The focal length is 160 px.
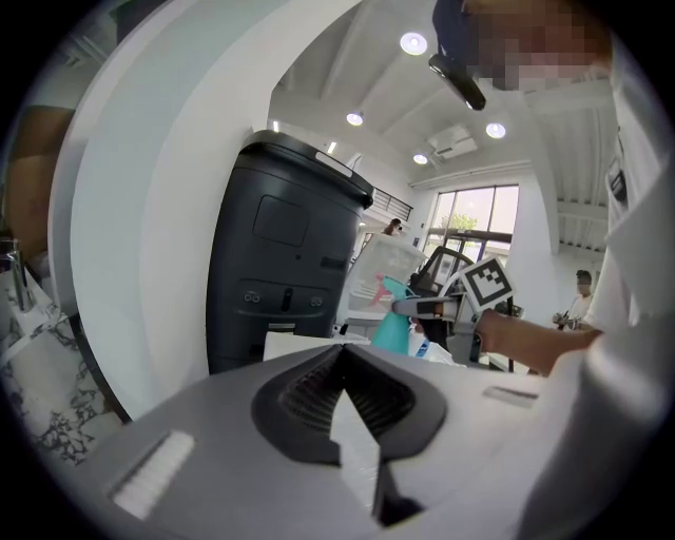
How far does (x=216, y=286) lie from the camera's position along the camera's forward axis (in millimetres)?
401

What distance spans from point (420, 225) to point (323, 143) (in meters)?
4.95

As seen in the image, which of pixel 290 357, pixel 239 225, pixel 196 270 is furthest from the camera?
pixel 239 225

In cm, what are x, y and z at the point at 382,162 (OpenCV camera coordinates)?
(165.1, -415.9, 552.3)

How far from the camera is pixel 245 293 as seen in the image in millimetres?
441

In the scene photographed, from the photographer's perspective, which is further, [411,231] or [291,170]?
[411,231]

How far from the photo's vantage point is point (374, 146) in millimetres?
5077

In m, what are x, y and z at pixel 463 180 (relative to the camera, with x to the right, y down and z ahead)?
(4.275, -3.022, 4.290)

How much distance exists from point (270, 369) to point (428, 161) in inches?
284.69

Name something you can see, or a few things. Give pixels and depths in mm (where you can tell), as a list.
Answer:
- white pillar (137, 211)
- spray bottle (392, 322): 273 mm

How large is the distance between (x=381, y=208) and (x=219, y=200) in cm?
650.7

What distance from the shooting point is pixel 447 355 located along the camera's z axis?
54.5 centimetres

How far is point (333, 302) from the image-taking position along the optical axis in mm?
668

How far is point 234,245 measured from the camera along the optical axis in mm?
400

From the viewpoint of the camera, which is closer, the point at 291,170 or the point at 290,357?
the point at 290,357

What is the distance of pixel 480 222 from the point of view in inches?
159.54

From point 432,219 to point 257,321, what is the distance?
23.109ft

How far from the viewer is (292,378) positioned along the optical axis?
63 millimetres
